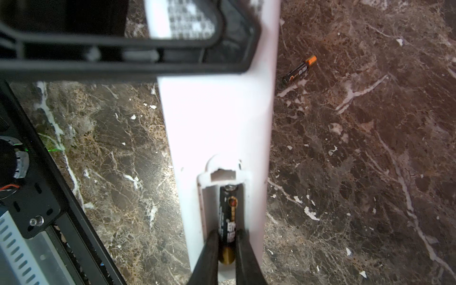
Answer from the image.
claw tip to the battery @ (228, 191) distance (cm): 3.2
